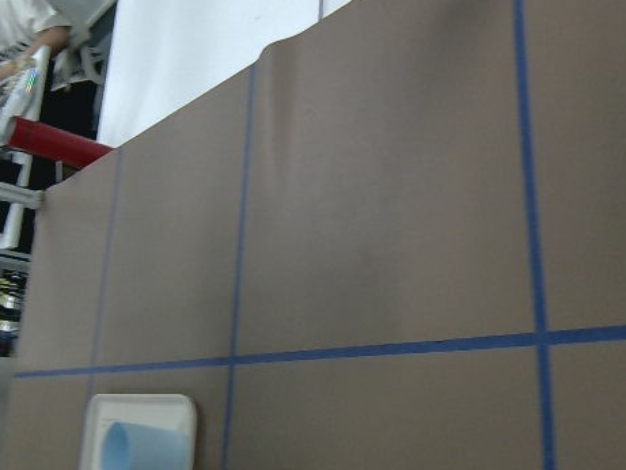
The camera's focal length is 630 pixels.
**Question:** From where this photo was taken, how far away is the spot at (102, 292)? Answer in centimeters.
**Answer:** It's about 107.4cm away.

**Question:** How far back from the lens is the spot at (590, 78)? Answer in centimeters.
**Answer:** Close to 47.1cm.

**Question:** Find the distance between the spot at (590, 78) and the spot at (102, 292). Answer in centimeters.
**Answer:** approx 85.4cm

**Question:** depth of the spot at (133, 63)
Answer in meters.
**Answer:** 1.485m, roughly.

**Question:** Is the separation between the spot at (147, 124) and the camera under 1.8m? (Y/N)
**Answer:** Y.

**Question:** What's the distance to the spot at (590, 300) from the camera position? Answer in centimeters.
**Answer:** The spot at (590, 300) sits about 43.2cm away.

